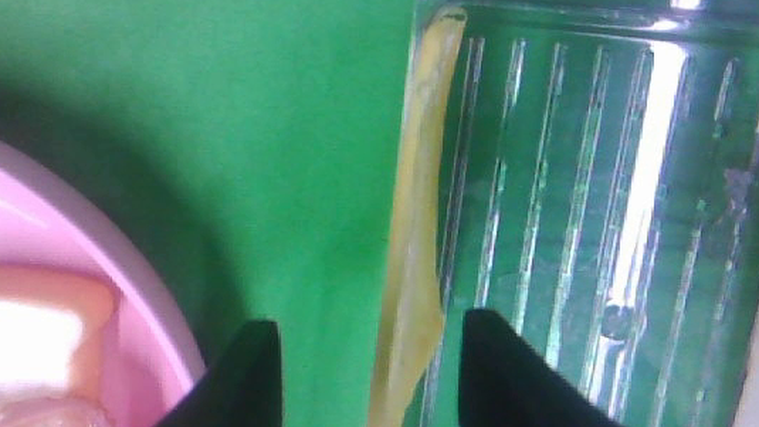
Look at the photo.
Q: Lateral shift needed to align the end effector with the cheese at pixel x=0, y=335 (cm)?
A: 9.4 left
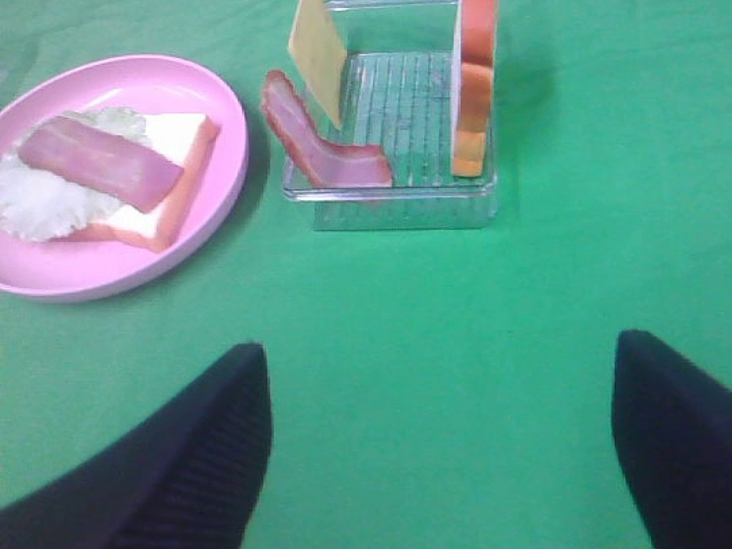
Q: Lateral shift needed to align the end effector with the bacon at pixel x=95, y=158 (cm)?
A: 22.4 left
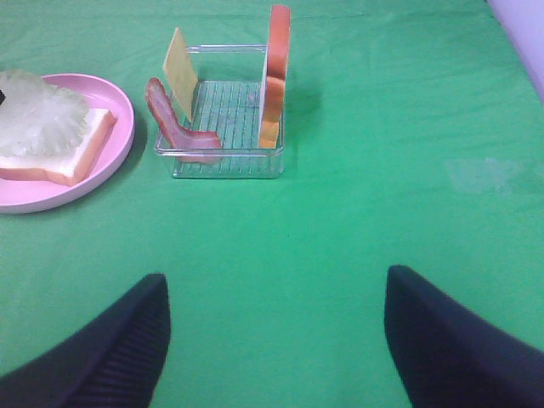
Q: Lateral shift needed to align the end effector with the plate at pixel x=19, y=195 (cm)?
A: 25.7 left
